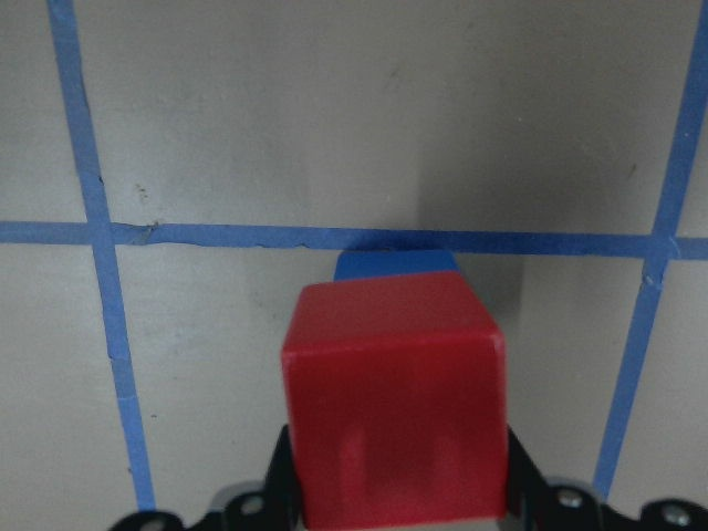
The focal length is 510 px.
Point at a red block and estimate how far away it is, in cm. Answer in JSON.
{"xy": [393, 398], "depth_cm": 11.8}
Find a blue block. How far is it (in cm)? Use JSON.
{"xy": [396, 263], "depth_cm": 20.4}
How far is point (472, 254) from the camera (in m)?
0.22
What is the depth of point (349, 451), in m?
0.12
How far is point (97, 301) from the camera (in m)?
0.23
